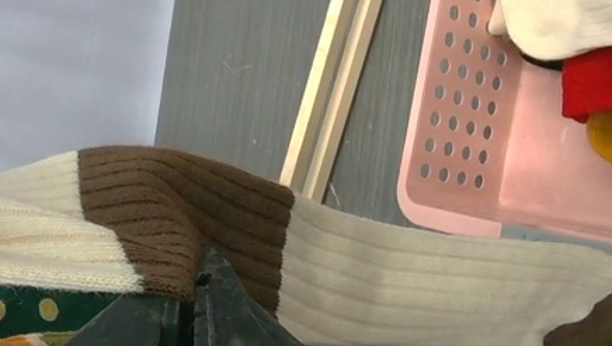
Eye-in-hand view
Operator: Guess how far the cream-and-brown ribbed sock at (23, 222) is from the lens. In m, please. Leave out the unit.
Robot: 0.118
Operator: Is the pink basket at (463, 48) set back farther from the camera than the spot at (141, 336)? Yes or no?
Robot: Yes
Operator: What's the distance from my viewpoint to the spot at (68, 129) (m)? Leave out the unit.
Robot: 0.703
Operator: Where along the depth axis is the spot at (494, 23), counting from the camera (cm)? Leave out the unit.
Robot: 36.6
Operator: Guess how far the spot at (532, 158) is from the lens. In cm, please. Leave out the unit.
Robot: 38.4
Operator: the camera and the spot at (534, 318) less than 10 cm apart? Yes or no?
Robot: No
